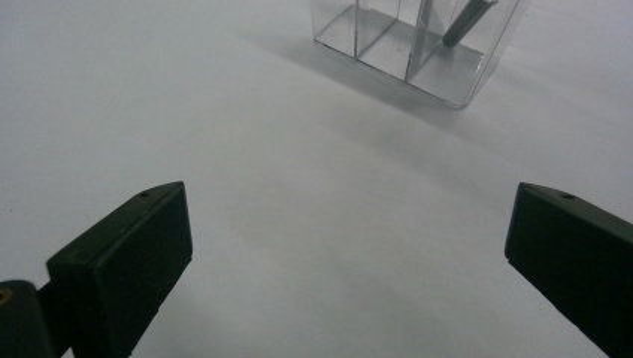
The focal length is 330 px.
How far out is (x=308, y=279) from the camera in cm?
16.6

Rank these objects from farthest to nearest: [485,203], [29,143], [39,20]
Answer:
[39,20]
[29,143]
[485,203]

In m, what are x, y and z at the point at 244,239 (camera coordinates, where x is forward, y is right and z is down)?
(0.179, -0.040, 0.034)

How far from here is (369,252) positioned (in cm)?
17.0

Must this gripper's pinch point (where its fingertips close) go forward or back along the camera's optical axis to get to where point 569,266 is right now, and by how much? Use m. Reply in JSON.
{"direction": "back", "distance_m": 0.038}

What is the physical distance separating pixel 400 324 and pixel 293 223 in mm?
75

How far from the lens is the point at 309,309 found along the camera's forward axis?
0.522ft

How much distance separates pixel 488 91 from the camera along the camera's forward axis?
0.22 metres

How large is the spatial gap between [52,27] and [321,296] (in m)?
0.34

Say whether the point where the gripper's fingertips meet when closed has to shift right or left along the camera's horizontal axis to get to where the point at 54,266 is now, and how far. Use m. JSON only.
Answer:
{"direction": "left", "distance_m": 0.054}

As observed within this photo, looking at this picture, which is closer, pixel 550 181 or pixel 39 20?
pixel 550 181

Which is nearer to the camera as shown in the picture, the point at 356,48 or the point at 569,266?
the point at 569,266

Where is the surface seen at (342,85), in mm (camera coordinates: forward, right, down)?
(229, 19, -66)

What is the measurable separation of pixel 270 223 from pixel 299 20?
180mm

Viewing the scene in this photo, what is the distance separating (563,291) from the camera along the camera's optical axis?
0.250 ft

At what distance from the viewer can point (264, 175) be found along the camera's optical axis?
0.649 feet

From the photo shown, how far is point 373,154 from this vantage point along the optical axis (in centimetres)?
20.0

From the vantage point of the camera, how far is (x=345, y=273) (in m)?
0.17

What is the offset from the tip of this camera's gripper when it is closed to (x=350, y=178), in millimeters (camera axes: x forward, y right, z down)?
(80, 11, -7)

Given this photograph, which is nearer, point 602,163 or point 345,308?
point 345,308

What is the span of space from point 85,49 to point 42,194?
5.49 inches

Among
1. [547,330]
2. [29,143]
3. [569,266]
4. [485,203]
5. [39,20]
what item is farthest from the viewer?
[39,20]

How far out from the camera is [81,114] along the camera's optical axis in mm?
236

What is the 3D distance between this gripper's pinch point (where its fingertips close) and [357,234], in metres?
0.07

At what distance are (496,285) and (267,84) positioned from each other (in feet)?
0.62

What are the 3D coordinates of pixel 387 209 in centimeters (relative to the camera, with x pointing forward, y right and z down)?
(18.1, 4.0, 1.7)

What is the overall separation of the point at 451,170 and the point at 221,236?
13.7 centimetres
